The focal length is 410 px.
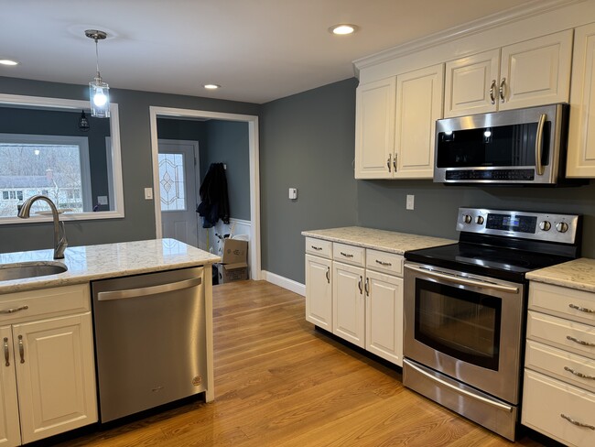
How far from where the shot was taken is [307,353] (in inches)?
127

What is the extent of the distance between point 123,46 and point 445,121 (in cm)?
232

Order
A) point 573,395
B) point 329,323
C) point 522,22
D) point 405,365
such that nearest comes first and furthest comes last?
1. point 573,395
2. point 522,22
3. point 405,365
4. point 329,323

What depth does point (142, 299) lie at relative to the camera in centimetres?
220

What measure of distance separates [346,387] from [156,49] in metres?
2.75

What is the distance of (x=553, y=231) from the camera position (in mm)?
2359

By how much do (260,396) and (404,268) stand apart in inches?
48.6

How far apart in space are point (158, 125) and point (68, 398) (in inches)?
204

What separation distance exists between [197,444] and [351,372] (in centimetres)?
121

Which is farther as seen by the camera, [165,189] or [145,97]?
[165,189]

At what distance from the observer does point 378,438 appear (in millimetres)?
2178

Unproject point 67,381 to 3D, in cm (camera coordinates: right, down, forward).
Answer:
(-116, 79, 204)

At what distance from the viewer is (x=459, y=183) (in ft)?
8.55

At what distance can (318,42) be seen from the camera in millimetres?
2840

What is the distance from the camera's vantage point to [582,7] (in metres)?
2.03

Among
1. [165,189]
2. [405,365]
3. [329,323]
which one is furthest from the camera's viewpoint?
[165,189]

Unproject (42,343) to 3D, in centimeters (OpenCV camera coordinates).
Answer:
(-123, 58, 196)

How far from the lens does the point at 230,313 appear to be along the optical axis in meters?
4.13

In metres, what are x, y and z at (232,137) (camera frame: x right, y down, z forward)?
(-1.00, -1.31, 6.21)

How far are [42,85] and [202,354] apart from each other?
10.6 ft

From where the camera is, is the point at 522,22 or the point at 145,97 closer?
the point at 522,22

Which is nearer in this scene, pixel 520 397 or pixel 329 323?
pixel 520 397

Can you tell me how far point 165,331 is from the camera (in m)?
2.29
